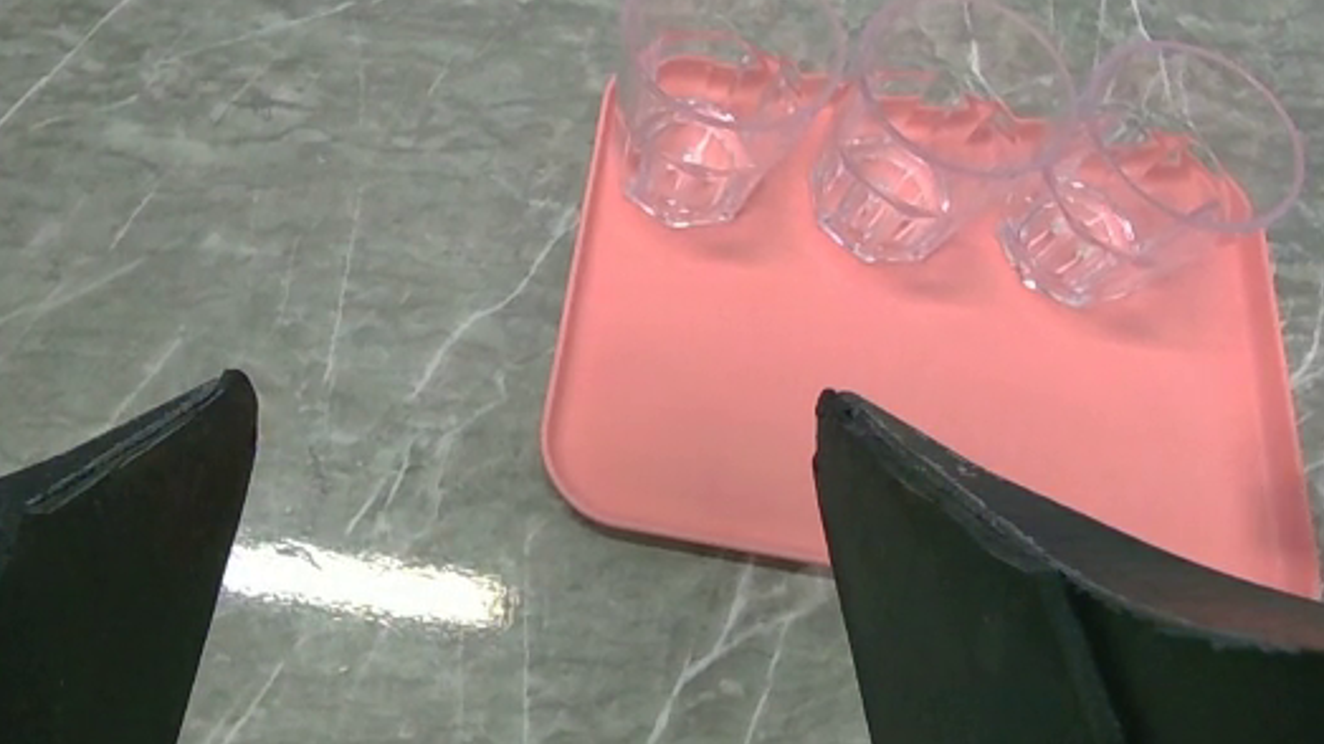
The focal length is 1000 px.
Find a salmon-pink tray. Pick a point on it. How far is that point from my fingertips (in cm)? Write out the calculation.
Where the fingertips would meet: at (531, 407), depth ~ 14.9 cm
Salmon-pink tray: at (1145, 411), depth ~ 41.3 cm
Ahead = object depth - fingertip depth = 41.3 - 14.9 = 26.4 cm
Right of the fingertips ~ 24.8 cm
Down from the fingertips ~ 3.3 cm
Straight-line distance = sqrt(ahead**2 + right**2 + down**2) = sqrt(26.4**2 + 24.8**2 + 3.3**2) = 36.4 cm
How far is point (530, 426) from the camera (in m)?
0.39
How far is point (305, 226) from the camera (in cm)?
41.5
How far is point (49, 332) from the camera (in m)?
0.39
